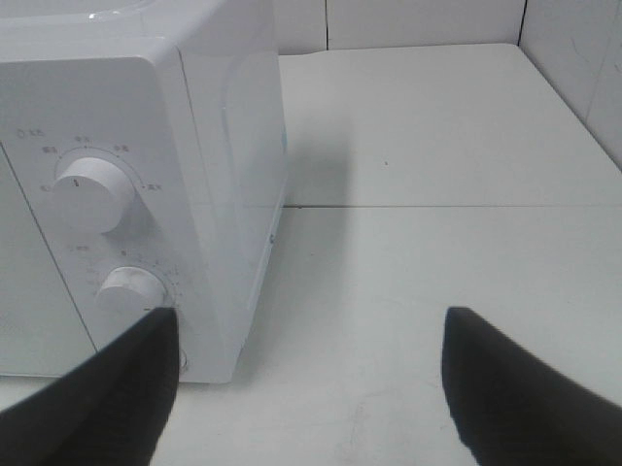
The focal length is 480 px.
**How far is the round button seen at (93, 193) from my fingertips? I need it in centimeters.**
~17.1 cm

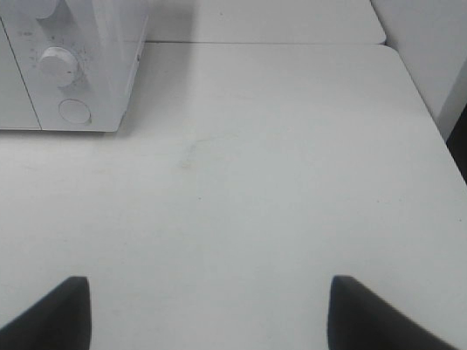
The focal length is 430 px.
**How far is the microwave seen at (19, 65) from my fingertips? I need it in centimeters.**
~43.2 cm

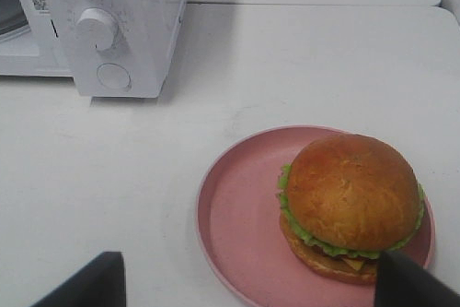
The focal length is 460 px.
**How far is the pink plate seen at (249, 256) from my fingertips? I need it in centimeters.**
~28.4 cm

